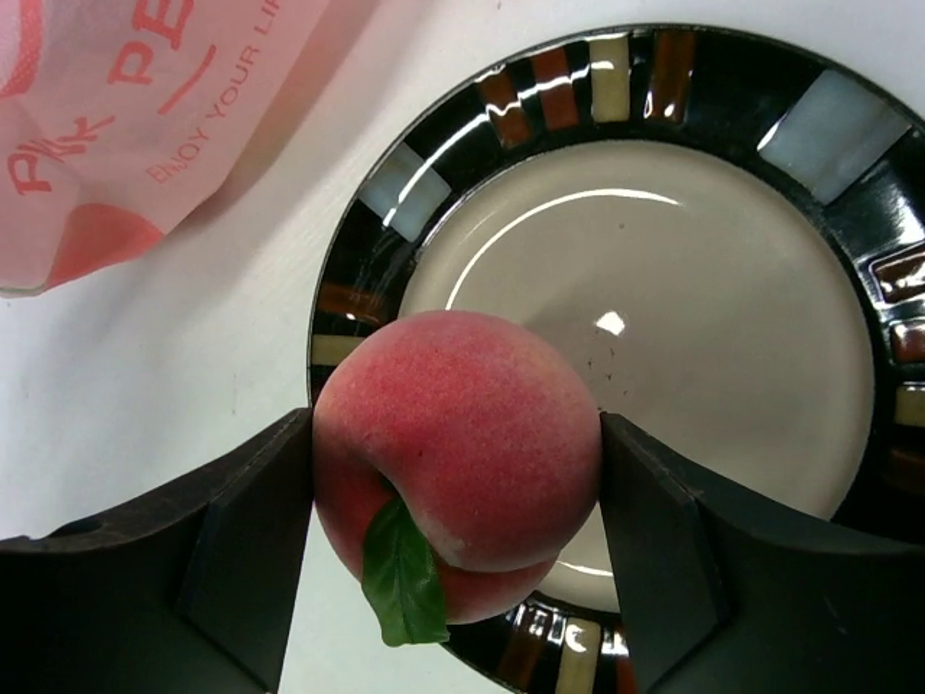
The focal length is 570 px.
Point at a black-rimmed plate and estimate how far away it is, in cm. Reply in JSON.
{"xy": [852, 190], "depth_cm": 15.5}
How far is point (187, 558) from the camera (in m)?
0.077
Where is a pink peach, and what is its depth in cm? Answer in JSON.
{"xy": [461, 461], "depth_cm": 11.4}
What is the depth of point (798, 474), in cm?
16.9
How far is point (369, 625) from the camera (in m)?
0.246
